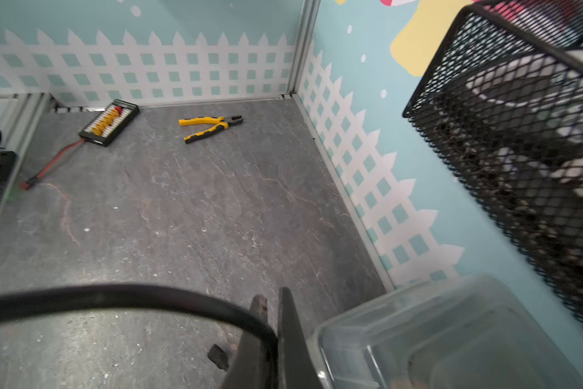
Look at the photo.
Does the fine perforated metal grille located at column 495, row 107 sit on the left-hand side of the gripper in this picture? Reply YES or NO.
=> NO
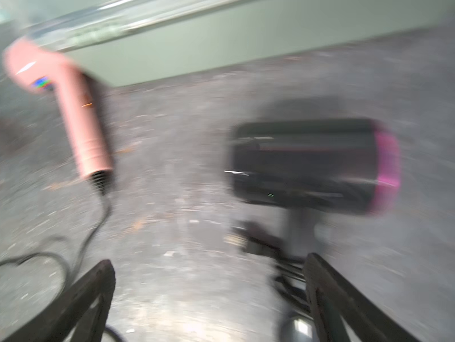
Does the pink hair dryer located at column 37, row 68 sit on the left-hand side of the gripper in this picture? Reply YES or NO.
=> YES
